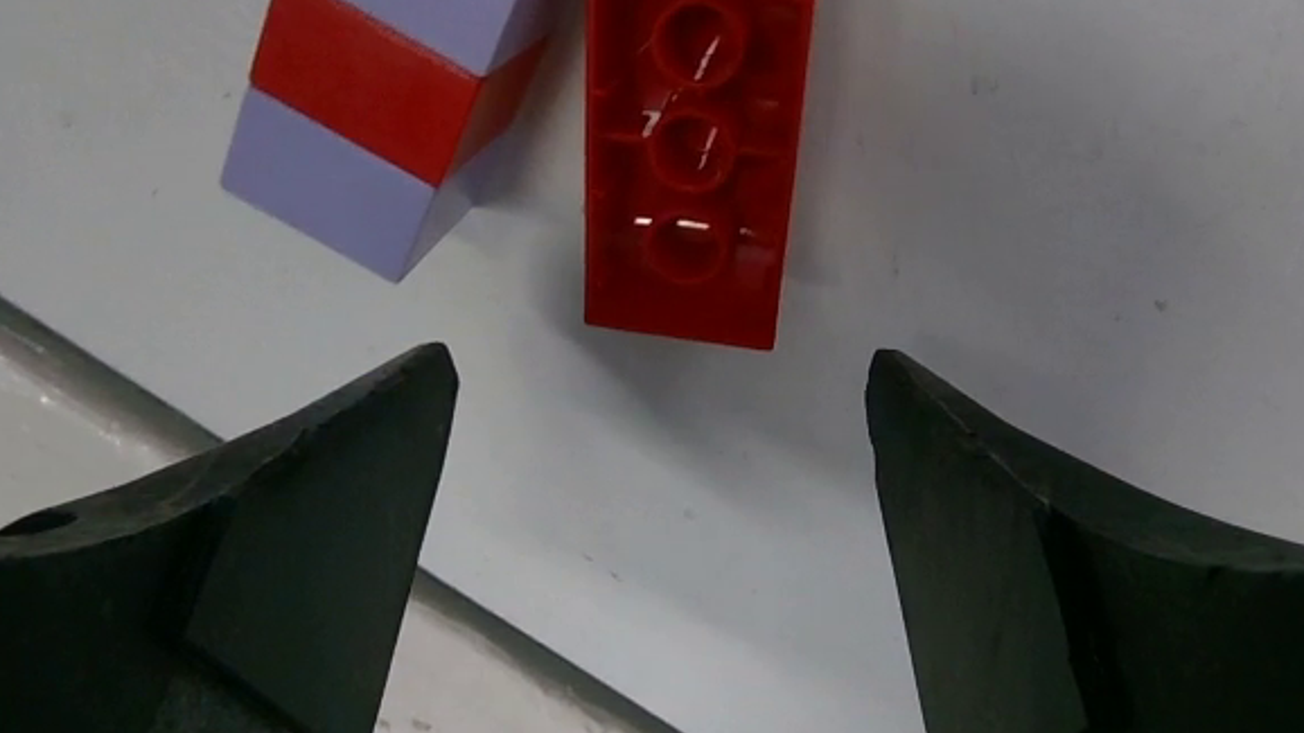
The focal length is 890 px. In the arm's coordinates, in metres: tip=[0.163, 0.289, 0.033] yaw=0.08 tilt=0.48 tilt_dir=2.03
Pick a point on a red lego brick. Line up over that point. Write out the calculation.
Red lego brick: pixel (702, 21)
Spot straight below the gripper: (684, 308)
Error right in the image: about 0.008 m
Error up in the image: about 0.057 m
Image right, in the arm's axes = (cos(yaw), sin(yaw)) = (cos(0.08), sin(0.08)) = (0.997, 0.080)
Image up, in the arm's axes = (-sin(yaw), cos(yaw)) = (-0.080, 0.997)
Move = error right * image right + error up * image up = 0.008 * (0.997, 0.080) + 0.057 * (-0.080, 0.997) = (0.003, 0.057) m
Target = tip + move = (0.163, 0.289) + (0.003, 0.057) = (0.166, 0.346) m
Length of the move = sqrt(0.003^2 + 0.057^2) = 0.057 m
Lined up already (within 0.02 m)? 0.057 >= 0.02, so no
